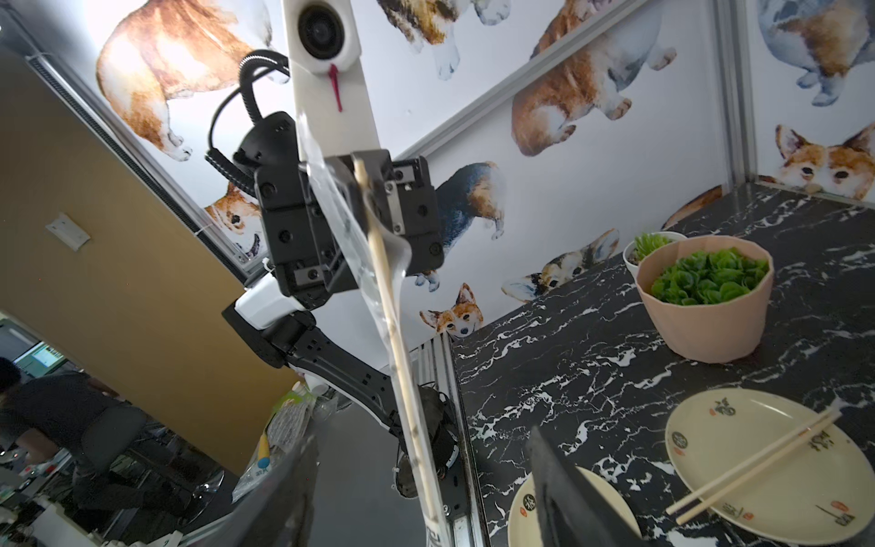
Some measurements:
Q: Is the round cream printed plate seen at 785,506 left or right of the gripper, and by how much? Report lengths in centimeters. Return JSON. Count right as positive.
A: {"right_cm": 34.8}
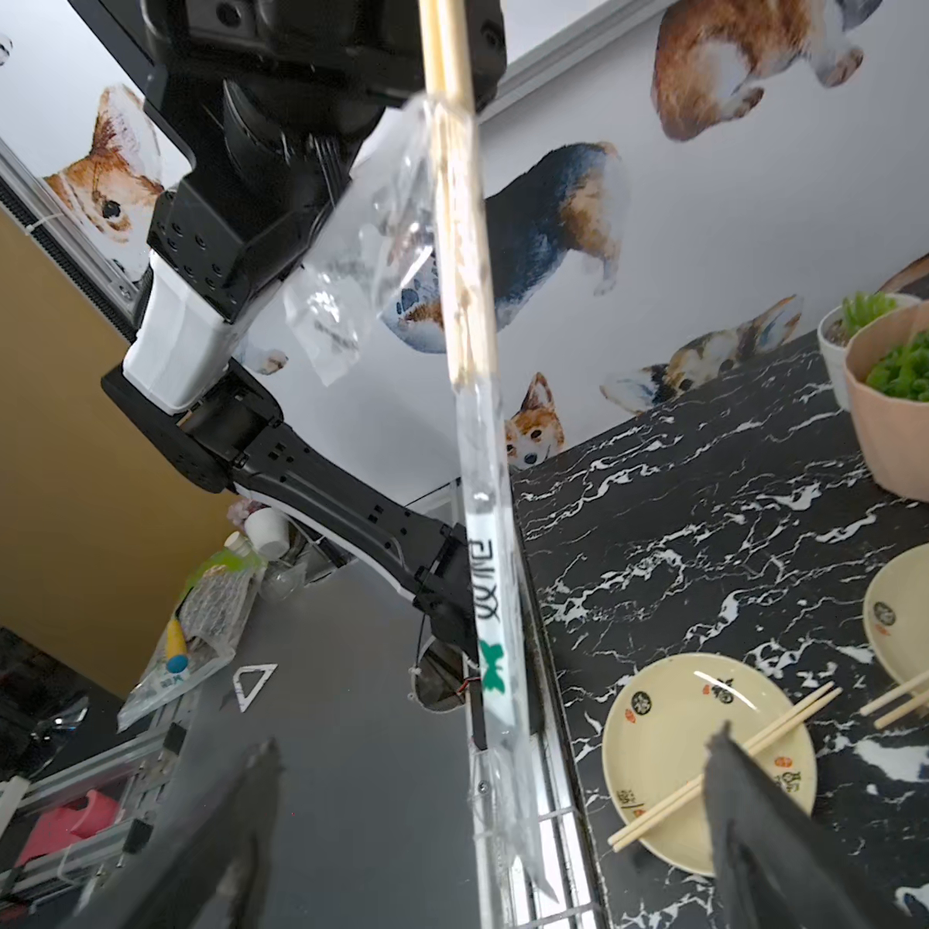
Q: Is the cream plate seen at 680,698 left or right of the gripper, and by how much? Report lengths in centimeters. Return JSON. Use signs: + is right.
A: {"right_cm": 15.8}
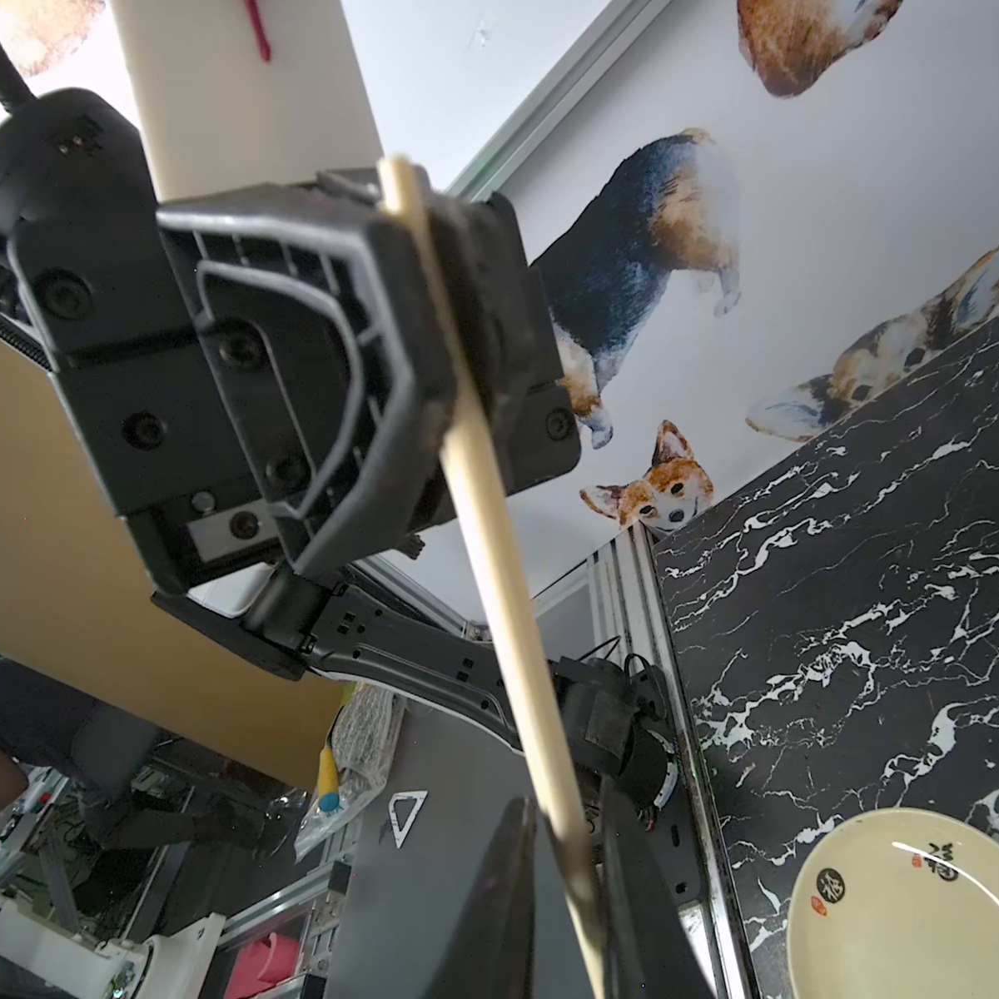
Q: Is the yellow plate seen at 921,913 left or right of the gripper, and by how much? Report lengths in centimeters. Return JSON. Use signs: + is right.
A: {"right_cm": 20.5}
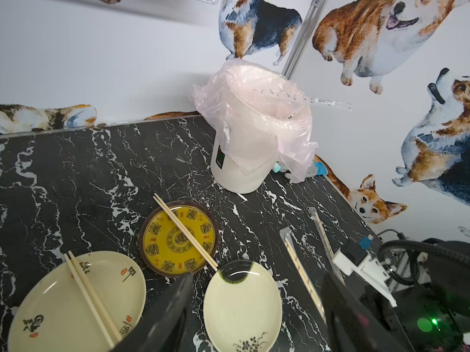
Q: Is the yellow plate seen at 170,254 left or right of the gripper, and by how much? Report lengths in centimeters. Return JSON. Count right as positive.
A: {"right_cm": -16.8}
